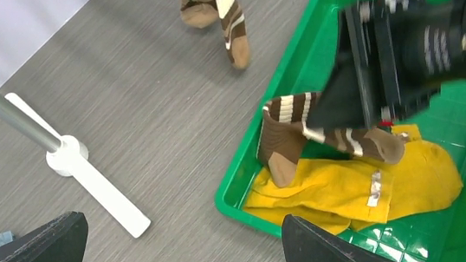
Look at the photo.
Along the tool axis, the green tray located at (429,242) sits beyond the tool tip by 9.3 centimetres.
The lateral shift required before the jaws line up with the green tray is 25.5 centimetres right.
